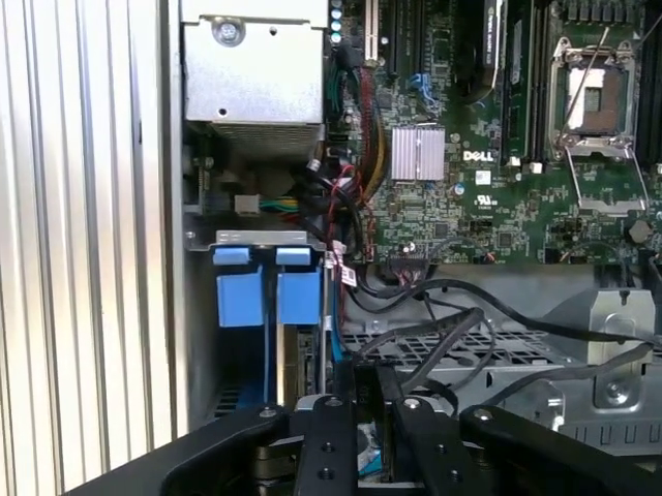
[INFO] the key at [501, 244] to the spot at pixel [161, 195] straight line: Not found.
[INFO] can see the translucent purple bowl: No.
